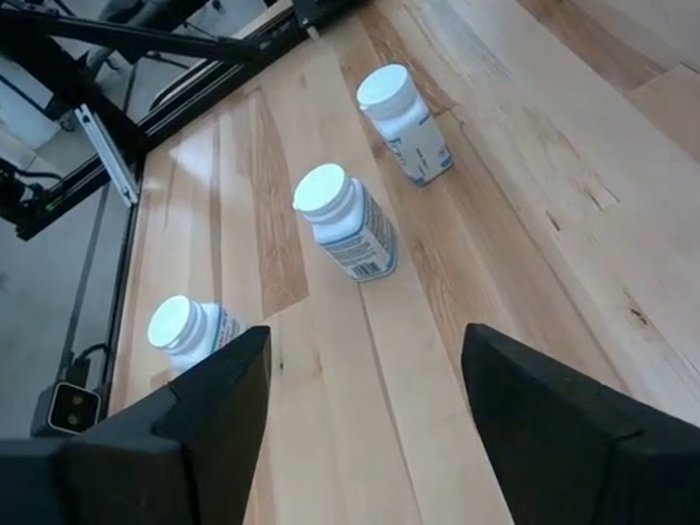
- An arm moving in from the image's right side grabs the first object it reaches horizontally. Which is it, the chunky white bottle at (393, 104) or the small white-capped bottle at (194, 327)?
= the chunky white bottle
- Sweeping your eyes right to left across the picture, which one do you see second, the chunky white bottle at (393, 104) or the small white-capped bottle at (194, 327)?
= the small white-capped bottle
- In a NumPy image array indexed as img[row, col] with row 0 at the top, is the row index of the small white-capped bottle at (194, 327) larger than that of the chunky white bottle at (393, 104)?
= yes
- If you slide a sheet of paper down over the printed photo from its top edge, which of the small white-capped bottle at (194, 327) or the chunky white bottle at (393, 104) gets hidden first?
= the chunky white bottle
